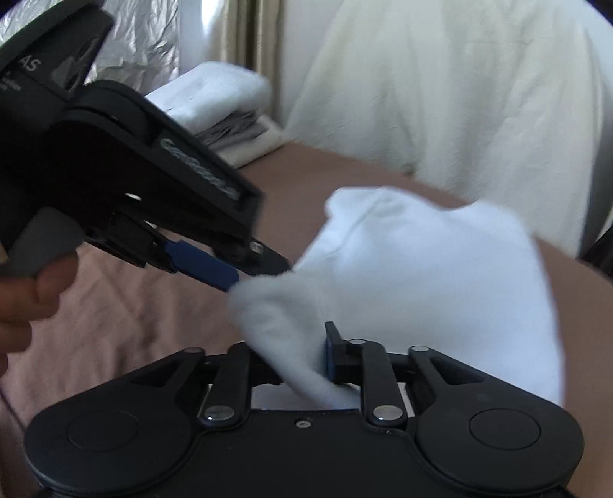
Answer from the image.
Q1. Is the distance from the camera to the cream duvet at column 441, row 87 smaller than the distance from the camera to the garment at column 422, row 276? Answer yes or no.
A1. no

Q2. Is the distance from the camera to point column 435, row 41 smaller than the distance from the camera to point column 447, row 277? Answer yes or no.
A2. no

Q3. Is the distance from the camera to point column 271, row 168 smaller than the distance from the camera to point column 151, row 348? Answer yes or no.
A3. no

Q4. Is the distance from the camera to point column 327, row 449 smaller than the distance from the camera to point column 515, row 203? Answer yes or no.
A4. yes

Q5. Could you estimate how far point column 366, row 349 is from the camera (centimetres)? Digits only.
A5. 9.3

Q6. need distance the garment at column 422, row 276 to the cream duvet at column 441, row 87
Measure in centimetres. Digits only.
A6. 48.0

